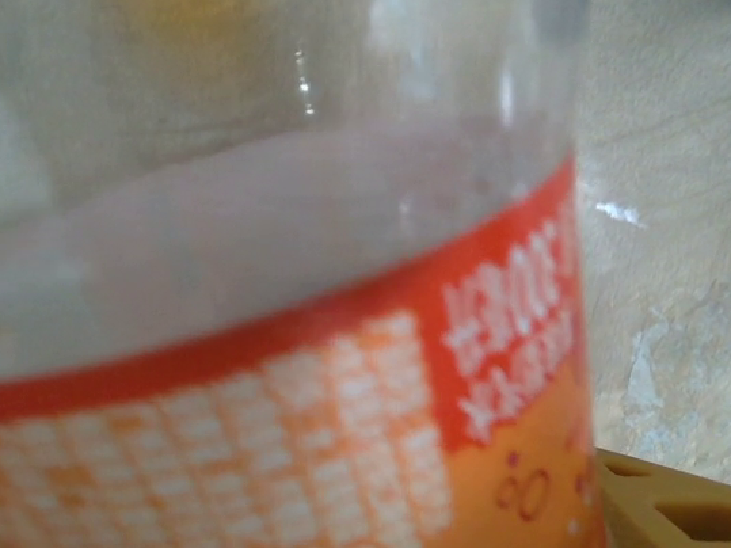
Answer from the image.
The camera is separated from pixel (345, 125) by 79 mm.
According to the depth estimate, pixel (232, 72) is 74 mm from the camera.
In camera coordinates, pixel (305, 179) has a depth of 80 mm.
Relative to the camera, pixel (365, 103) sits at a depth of 79 mm.
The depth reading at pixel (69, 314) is 78 mm.
